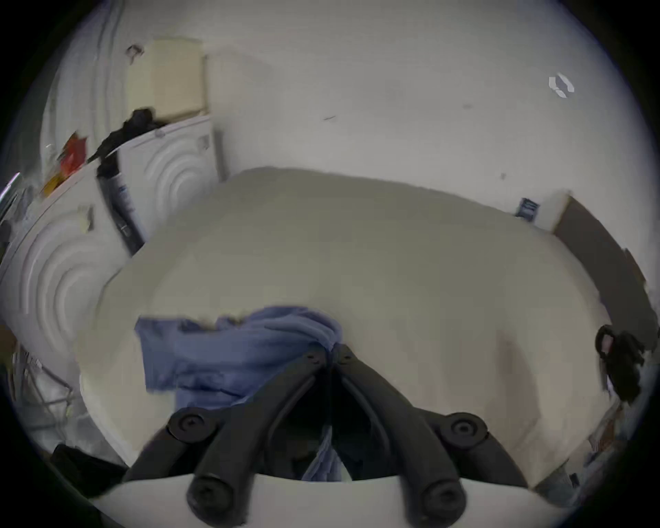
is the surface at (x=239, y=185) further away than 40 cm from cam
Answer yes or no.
Yes.
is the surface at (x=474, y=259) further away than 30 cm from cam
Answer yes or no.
Yes.
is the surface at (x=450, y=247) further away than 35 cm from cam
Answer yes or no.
Yes.
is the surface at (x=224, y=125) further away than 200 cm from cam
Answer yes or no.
No.
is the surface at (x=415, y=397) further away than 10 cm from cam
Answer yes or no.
Yes.
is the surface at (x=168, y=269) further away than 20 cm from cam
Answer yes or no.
Yes.
